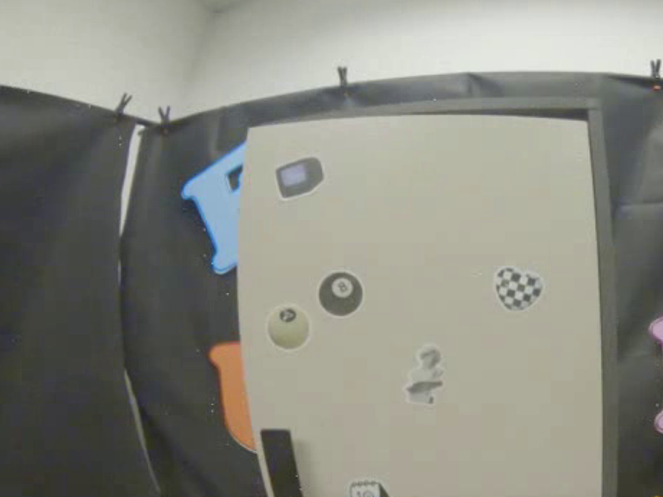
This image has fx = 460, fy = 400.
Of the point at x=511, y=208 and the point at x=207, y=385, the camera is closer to the point at x=511, y=208.
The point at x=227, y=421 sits 108.6 cm from the camera.
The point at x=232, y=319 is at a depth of 113.2 cm.
